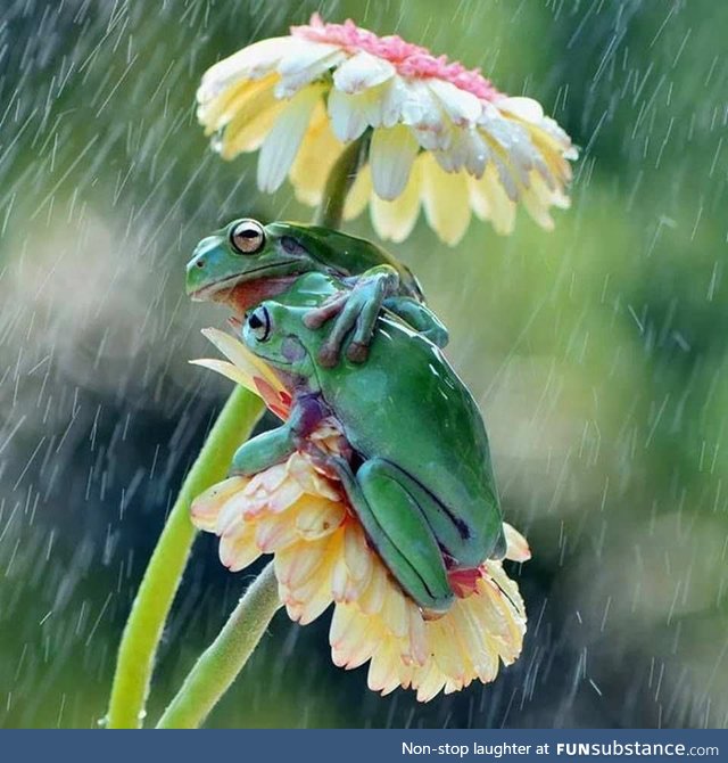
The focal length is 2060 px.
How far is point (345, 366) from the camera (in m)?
0.453
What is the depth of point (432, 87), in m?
0.501
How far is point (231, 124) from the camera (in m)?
0.534
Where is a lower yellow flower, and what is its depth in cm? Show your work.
Pixel: (363, 580)
Endpoints: (211, 489), (509, 664)
Size in the image = sqrt((509 - 211)**2 + (664 - 489)**2) = 346 px
Actual size ~ 7.4 cm
Depth = focal length * actual size / size in the image = 2060 * 7.4 / 346 = 44.1 cm
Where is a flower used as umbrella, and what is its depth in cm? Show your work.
Pixel: (405, 124)
Endpoints: (204, 80), (569, 179)
Size in the image = sqrt((569 - 204)**2 + (179 - 80)**2) = 378 px
Actual size ~ 9.4 cm
Depth = focal length * actual size / size in the image = 2060 * 9.4 / 378 = 51.2 cm
